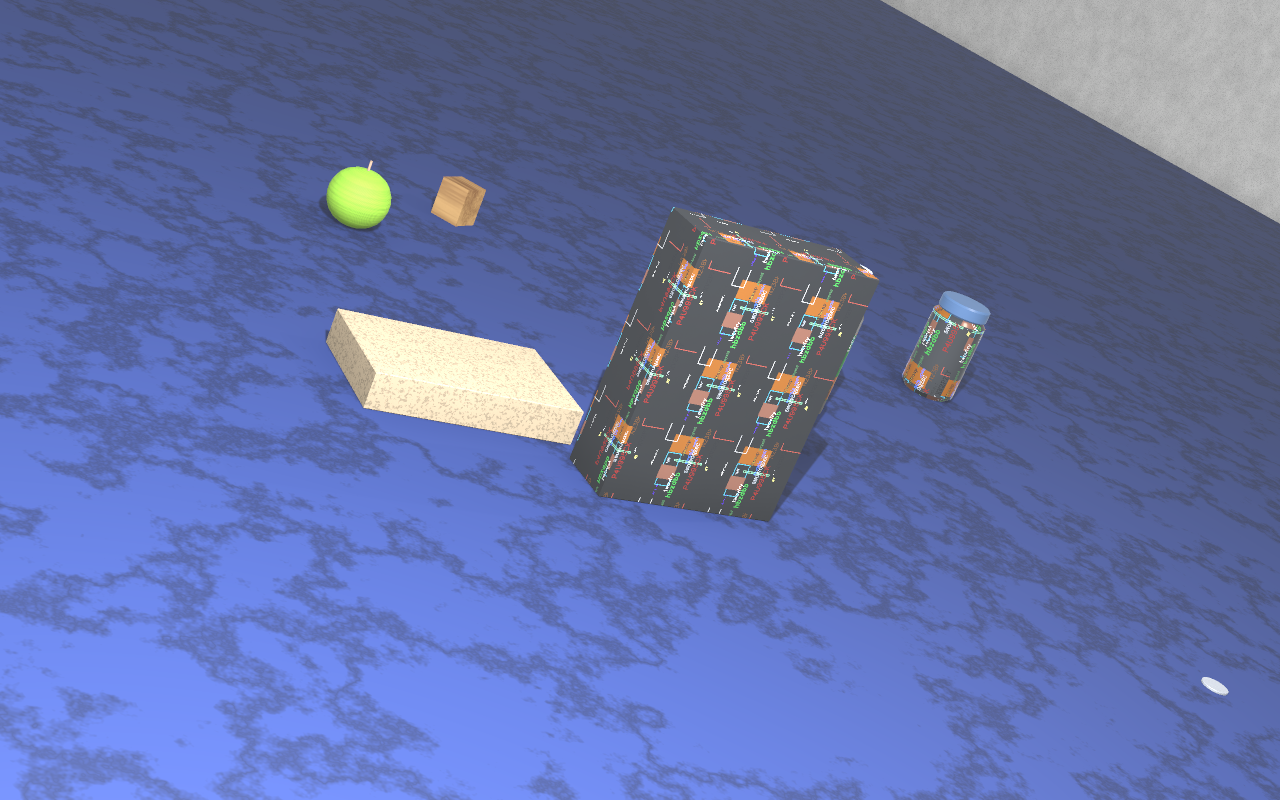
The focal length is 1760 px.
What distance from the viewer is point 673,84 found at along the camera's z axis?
10.311 feet

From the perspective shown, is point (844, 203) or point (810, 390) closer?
point (810, 390)

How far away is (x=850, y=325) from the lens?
52.95 inches

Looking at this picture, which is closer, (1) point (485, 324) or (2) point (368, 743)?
(2) point (368, 743)

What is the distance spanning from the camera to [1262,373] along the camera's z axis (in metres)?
2.79

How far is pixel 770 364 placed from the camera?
1330 millimetres

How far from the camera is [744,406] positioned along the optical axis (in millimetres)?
1339

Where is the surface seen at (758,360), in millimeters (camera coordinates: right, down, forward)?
(89, -30, 1324)

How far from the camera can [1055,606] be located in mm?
1481

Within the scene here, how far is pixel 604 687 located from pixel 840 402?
769 mm

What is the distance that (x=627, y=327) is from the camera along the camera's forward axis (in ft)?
4.34

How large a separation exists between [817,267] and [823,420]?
41.6 centimetres

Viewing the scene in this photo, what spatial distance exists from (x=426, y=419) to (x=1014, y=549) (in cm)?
56.6

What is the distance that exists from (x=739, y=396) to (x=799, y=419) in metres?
0.06

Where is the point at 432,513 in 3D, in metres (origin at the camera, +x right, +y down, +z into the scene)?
(-0.140, 0.077, 1.187)

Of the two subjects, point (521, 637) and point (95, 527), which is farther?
point (521, 637)

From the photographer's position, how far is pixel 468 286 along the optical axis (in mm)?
1658

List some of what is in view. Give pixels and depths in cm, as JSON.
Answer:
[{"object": "jar", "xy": [946, 346], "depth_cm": 188.7}, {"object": "box", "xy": [721, 368], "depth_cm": 131.2}]
